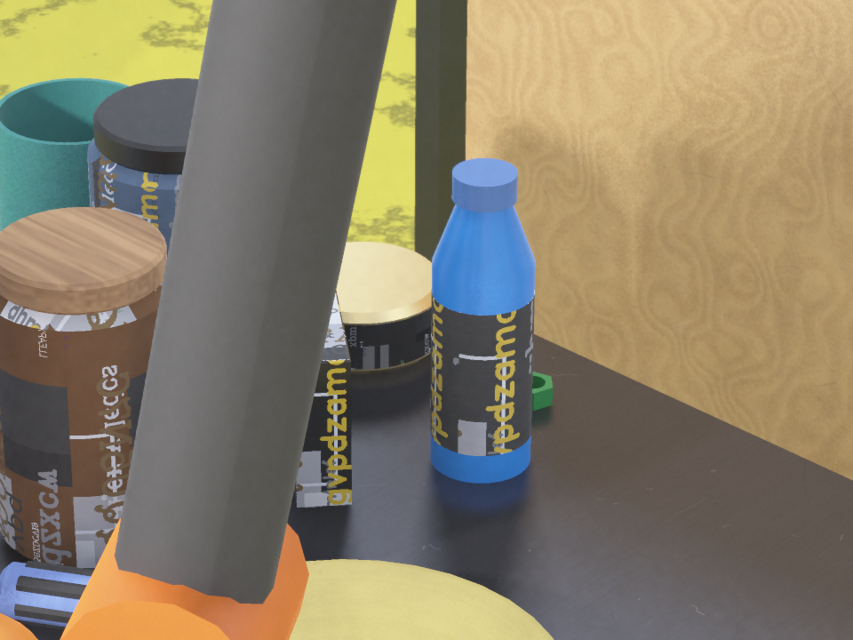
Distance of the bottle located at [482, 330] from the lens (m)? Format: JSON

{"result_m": 1.44}

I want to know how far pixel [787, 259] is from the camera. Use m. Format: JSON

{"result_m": 1.76}

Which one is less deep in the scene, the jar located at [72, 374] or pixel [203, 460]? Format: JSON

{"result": "pixel [203, 460]"}

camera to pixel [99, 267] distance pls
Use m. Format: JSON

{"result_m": 1.35}

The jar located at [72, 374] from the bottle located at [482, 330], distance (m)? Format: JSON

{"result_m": 0.20}

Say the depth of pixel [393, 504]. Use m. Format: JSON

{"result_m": 1.46}

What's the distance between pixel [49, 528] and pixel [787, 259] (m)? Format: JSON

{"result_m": 0.54}

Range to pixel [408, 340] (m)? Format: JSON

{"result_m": 1.56}

